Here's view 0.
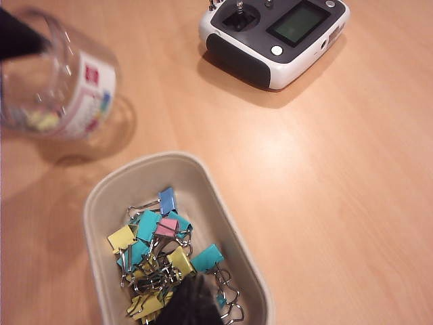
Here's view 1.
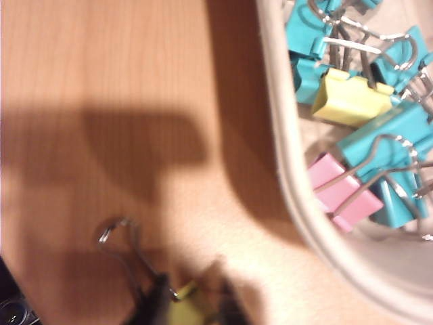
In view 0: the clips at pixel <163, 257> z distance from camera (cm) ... 27
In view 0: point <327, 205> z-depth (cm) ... 30
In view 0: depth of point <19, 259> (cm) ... 30
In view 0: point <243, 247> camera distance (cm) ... 23
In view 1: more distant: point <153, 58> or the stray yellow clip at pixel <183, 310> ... point <153, 58>
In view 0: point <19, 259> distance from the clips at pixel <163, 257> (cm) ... 15
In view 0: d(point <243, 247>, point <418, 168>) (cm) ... 21
